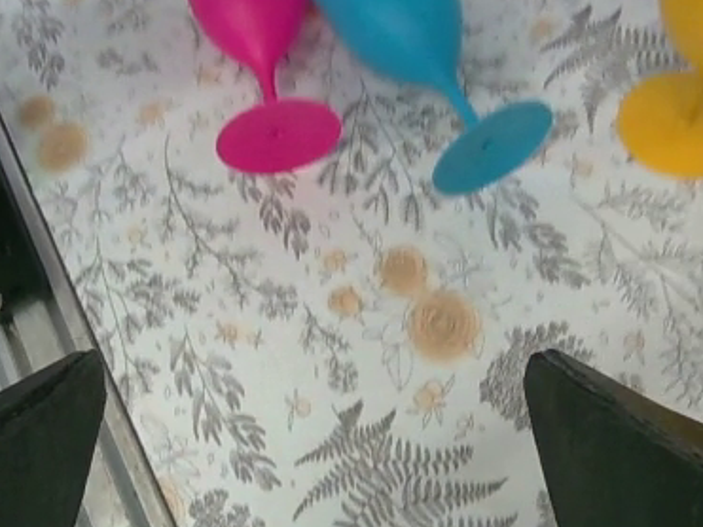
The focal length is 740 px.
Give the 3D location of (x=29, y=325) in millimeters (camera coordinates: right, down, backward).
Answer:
(-202, 39, -454)

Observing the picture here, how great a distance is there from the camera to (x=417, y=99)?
48.0 centimetres

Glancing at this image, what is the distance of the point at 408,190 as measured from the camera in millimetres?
455

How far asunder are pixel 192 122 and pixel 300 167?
0.09m

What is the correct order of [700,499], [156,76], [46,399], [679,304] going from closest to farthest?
[700,499] → [46,399] → [679,304] → [156,76]

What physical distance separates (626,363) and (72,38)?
44.2 cm

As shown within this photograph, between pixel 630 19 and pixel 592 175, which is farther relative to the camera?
pixel 630 19

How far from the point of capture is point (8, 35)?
557mm

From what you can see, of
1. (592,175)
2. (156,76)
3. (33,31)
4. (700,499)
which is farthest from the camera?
(33,31)

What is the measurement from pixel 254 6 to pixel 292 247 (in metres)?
0.15

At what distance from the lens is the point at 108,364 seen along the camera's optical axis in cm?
43.6

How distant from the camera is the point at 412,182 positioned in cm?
45.7

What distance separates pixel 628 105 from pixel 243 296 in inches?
10.21

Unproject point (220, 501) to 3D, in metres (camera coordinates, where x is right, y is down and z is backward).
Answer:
(-0.071, 0.128, -0.395)

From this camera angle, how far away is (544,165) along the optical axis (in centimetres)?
45.0

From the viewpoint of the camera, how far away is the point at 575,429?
4.90 inches

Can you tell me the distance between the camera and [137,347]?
43.8cm

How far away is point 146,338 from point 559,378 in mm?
347

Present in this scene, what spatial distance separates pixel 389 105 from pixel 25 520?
1.332ft

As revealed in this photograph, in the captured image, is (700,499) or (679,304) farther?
(679,304)

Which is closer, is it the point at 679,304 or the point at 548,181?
the point at 679,304

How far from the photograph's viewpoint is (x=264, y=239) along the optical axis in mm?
455

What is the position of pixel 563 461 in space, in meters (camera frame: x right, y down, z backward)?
(0.037, 0.035, -0.130)
